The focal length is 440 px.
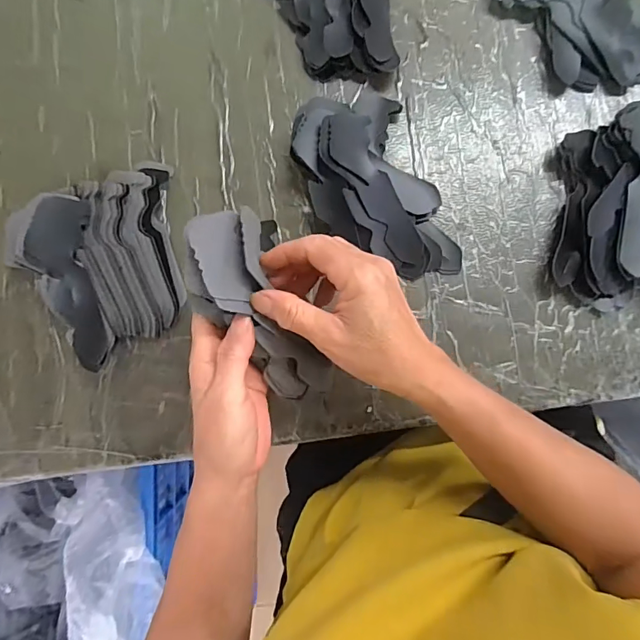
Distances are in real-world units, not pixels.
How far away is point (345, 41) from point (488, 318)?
11.30 inches

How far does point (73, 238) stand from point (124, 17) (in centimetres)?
23.6

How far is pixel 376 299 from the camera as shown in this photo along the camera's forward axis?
0.882 ft

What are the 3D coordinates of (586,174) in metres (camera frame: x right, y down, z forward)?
(0.239, -0.131, 0.375)

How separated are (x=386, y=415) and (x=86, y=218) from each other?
0.317m

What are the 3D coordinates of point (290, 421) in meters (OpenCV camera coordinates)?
(-0.024, 0.086, 0.394)

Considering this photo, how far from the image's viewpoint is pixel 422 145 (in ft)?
1.315

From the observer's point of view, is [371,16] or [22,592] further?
[22,592]

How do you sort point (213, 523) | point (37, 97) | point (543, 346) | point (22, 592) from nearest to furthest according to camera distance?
point (213, 523) < point (543, 346) < point (37, 97) < point (22, 592)

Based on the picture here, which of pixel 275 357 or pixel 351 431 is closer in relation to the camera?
pixel 275 357

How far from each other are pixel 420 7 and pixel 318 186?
0.718ft

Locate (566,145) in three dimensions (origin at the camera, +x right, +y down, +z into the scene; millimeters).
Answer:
(224, -159, 377)

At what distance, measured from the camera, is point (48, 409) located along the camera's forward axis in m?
0.411

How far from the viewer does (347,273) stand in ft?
0.878

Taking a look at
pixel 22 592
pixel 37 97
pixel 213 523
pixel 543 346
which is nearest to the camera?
pixel 213 523

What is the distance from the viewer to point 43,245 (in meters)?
0.378

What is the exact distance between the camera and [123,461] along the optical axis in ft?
1.326

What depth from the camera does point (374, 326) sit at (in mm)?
269

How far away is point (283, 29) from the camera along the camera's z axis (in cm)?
41.2

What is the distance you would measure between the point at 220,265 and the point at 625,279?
0.334m

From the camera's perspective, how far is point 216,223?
0.288 meters

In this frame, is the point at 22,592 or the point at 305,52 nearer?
the point at 305,52

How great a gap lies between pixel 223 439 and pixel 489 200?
0.306 m
